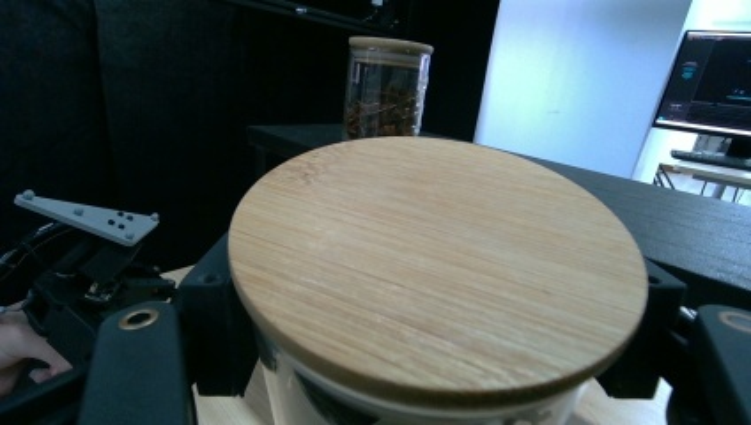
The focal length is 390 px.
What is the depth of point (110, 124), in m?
1.026
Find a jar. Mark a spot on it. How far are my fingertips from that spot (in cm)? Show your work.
Where the fingertips would meet: at (405, 234), depth ≈ 11.2 cm
Jar: at (390, 62), depth ≈ 28.9 cm
Ahead = object depth - fingertip depth = 28.9 - 11.2 = 17.7 cm
Right of the fingertips ≈ 0.3 cm
Down from the fingertips ≈ -11.8 cm
Total distance = √(ahead² + right² + down²) = √(17.7² + 0.3² + (-11.8)²) = 21.3 cm
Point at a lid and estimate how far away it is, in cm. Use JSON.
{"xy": [371, 43], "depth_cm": 28.5}
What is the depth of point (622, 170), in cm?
156.4
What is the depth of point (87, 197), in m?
1.038
